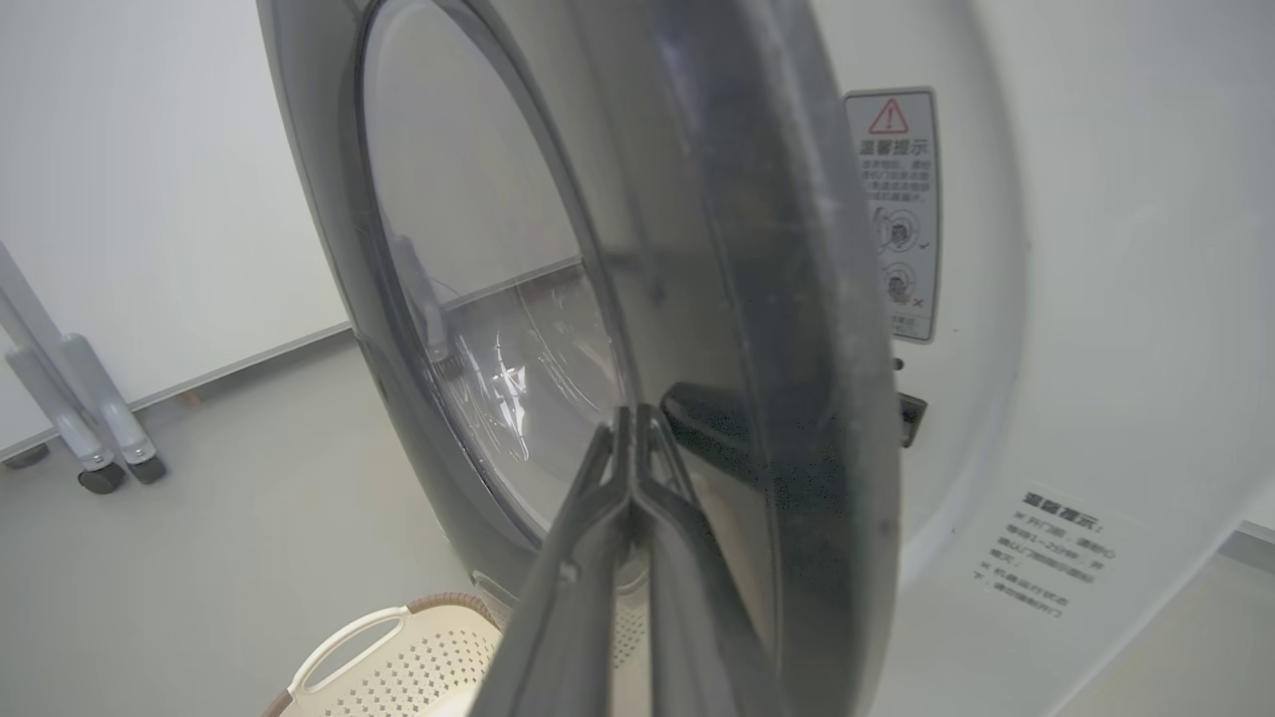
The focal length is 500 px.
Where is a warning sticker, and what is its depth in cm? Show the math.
Pixel: (892, 116)
Edges: (888, 91), (911, 337)
Size in the image = sqrt((911 - 888)**2 + (337 - 91)**2) = 247 px
Real size ~ 7.9 cm
Depth = focal length * real size / size in the image = 500 * 7.9 / 247 = 16.0 cm
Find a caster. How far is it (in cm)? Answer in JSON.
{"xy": [104, 479], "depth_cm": 81.3}
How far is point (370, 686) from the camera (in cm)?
44.6
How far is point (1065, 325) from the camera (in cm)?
13.5
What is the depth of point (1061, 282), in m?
0.13
